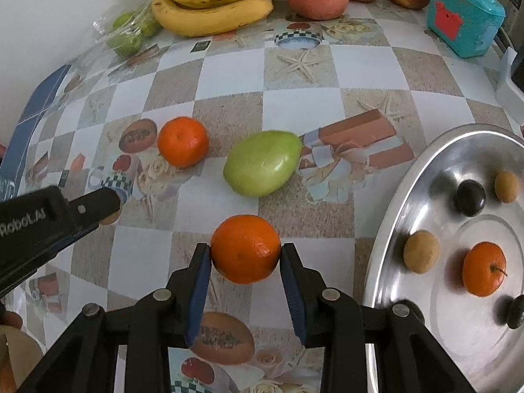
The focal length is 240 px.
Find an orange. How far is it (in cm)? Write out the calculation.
Pixel: (245, 245)
Opposite edges: (211, 249), (280, 249)
Span in the image = 280 - 211 = 69 px
Real span ~ 3.5 cm
Distance from the camera = focal length * real span / span in the image = 240 * 3.5 / 69 = 12.2 cm
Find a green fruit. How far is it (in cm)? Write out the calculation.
Pixel: (264, 159)
Opposite edges: (230, 186), (297, 136)
Span in the image = sqrt((297 - 230)**2 + (186 - 136)**2) = 84 px
Real span ~ 5.3 cm
Distance from the camera = focal length * real span / span in the image = 240 * 5.3 / 84 = 15.1 cm
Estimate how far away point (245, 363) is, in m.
0.133
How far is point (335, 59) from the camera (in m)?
0.190
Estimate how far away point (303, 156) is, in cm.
17.0
